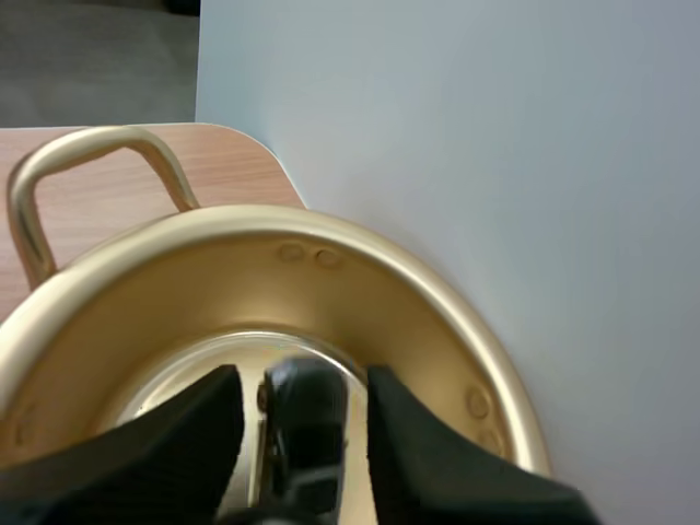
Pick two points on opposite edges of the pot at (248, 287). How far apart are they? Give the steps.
Actual size ≈ 15.3 cm
Edge pixels: (32, 291), (514, 371)
Size in pixels = √((514 - 32)² + (371 - 291)²) = 489 px
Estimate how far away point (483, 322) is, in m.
0.164
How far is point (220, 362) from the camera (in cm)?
18.3
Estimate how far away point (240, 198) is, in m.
0.255
